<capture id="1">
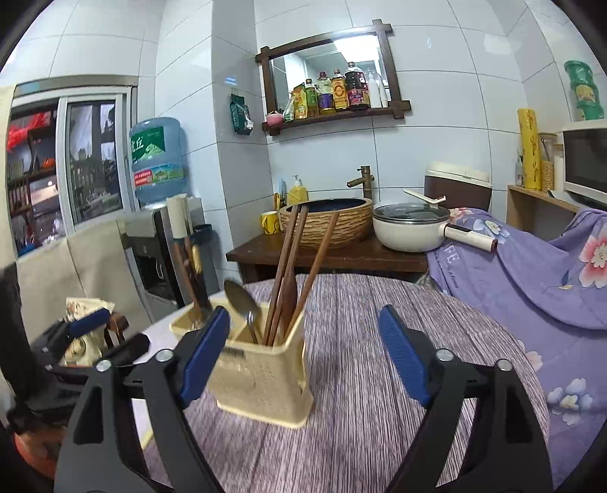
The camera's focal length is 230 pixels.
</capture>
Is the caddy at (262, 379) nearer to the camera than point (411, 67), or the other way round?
caddy at (262, 379)
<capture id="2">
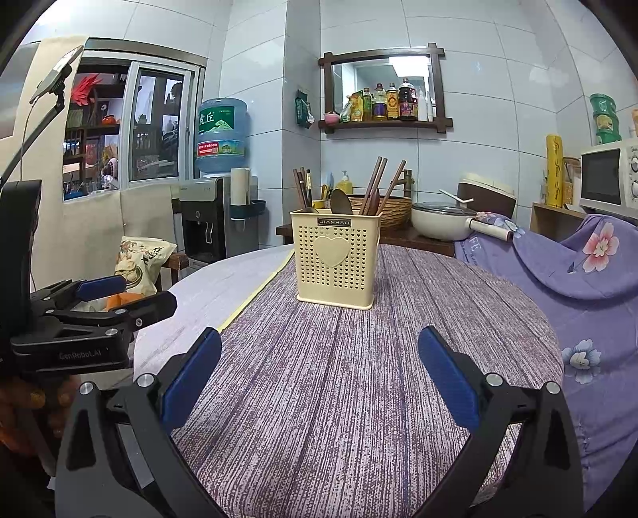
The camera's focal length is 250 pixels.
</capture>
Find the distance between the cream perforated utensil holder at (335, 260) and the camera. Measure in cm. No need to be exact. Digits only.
39
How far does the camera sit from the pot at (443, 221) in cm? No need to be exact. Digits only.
81
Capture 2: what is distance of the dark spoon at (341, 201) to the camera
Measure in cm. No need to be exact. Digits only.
41
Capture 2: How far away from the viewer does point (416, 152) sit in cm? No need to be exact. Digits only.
118
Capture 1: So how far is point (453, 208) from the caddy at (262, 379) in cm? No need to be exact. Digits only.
85
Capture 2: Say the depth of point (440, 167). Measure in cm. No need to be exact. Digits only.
114
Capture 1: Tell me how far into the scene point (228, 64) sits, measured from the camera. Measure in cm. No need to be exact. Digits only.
86
